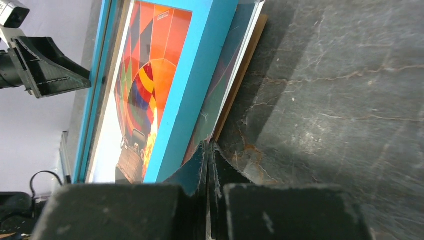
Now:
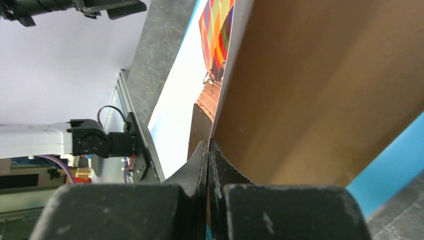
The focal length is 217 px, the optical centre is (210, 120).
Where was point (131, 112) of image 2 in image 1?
[68, 176]
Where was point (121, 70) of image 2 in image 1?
[63, 133]
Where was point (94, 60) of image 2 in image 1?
[32, 127]
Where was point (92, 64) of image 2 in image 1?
[30, 132]
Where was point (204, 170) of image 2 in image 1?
on the gripper
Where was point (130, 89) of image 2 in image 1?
[69, 152]
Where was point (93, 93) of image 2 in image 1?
[35, 158]
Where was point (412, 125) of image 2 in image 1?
hidden
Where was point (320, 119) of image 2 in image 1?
hidden
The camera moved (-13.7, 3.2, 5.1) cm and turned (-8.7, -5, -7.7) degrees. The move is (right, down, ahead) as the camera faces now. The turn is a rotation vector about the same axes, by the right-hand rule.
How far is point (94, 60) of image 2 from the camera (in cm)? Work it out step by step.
Match in image 1: (32, 127)
Lens distortion: small
Corrected for the turn = (32, 127) rotated by (8.7, 5, 7.7) degrees = (62, 73)
Shift in x = 62 - 94 = -32 px
Pixels from centre = 62 - 210 = -148 px
Depth = (focal length * move right - pixels from centre * move ahead) / shift = (217 * (-13.7) - (-148) * 5.1) / (-32) = (-2972.9 - (-754.8)) / (-32) = -2218.1 / (-32) = 69.3 cm
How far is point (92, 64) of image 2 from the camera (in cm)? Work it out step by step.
Match in image 1: (30, 132)
Lens distortion: small
Corrected for the turn = (30, 132) rotated by (8.7, 5, 7.7) degrees = (60, 78)
Shift in x = 60 - 92 = -32 px
Pixels from centre = 60 - 210 = -150 px
Depth = (focal length * move right - pixels from centre * move ahead) / shift = (217 * (-13.7) - (-150) * 5.1) / (-32) = (-2972.9 - (-765)) / (-32) = -2207.9 / (-32) = 69.0 cm
